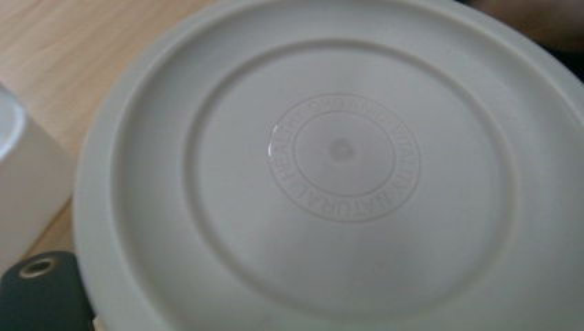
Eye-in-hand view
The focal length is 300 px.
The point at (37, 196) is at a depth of 135 millimeters.
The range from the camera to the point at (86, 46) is 230 millimeters.
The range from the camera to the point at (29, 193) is 130 millimeters.
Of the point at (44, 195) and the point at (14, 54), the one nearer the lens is the point at (44, 195).
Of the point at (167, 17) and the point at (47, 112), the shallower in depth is the point at (47, 112).
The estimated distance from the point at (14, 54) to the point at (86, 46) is 53 millimeters.
